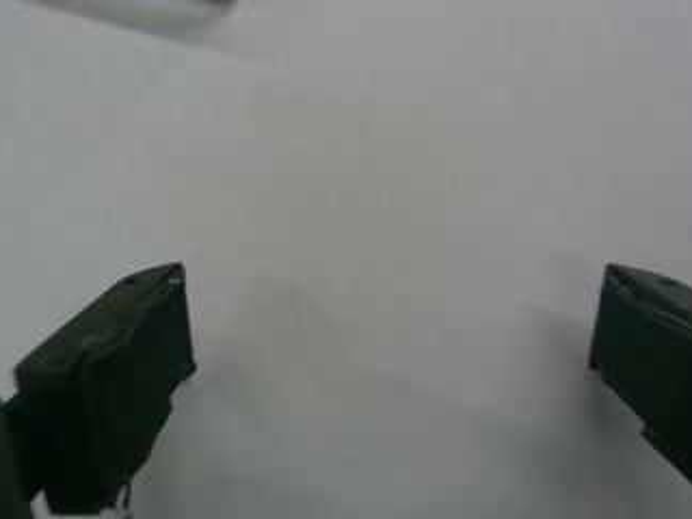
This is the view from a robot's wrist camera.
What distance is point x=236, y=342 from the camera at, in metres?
0.113 metres or so.

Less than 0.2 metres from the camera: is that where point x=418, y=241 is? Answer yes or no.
Yes

